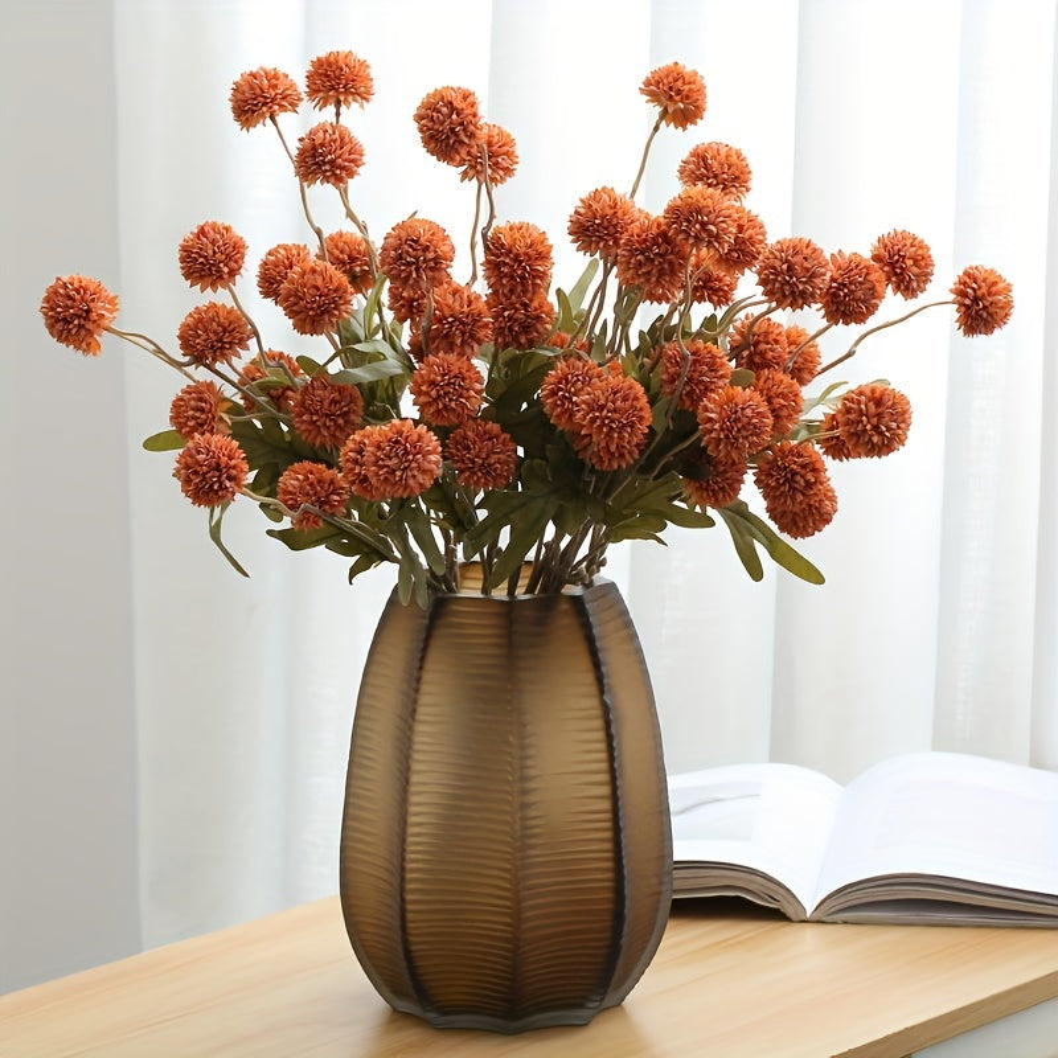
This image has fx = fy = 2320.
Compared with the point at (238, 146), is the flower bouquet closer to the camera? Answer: Yes
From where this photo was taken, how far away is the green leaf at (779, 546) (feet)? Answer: 4.3
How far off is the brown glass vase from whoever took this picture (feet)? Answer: 4.2
